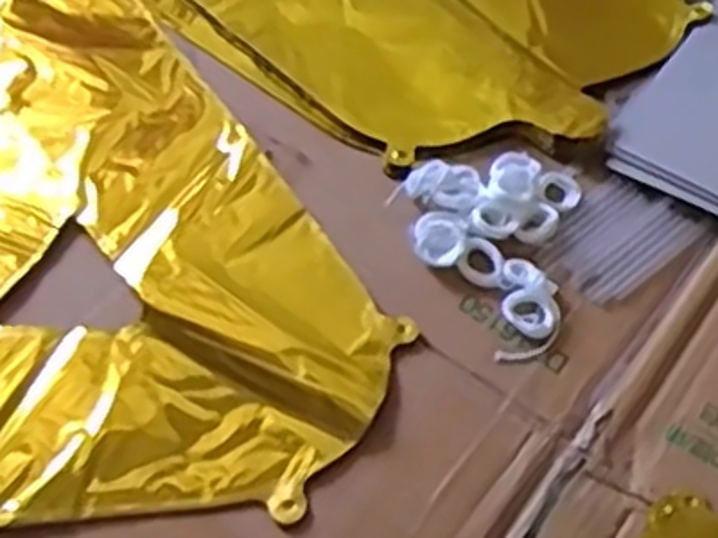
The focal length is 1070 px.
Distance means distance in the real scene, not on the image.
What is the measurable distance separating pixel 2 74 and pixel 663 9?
16.52 inches

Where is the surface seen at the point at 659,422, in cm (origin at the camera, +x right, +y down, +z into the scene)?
(14.8, 7.6, 52.2)

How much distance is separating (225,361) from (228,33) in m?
0.242

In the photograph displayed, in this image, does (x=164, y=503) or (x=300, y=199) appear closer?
(x=164, y=503)

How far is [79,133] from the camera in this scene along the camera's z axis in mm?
604

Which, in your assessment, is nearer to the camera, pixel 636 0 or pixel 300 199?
pixel 300 199

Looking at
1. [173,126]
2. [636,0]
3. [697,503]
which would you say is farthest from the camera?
[636,0]

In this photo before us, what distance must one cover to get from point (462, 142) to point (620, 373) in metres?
0.166

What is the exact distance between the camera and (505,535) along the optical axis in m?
0.492

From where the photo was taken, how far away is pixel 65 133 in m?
0.641

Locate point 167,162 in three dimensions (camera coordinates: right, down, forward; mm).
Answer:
(-107, -60, 609)

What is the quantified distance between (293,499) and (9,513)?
12.5 cm

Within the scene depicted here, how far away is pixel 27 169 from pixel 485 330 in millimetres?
278

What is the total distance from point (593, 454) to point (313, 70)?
293 mm

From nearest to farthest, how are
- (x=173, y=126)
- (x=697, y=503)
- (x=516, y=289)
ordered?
(x=697, y=503)
(x=516, y=289)
(x=173, y=126)

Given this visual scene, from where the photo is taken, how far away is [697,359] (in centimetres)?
54.4

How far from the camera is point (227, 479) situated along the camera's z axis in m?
0.503

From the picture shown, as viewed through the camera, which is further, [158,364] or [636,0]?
[636,0]

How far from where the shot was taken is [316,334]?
0.544 m

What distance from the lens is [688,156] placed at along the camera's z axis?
0.635 metres

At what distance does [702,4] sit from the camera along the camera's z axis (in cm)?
68.5

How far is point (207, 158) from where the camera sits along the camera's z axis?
2.013 ft

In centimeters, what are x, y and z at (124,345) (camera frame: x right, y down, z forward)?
(-11.5, 3.7, 54.0)
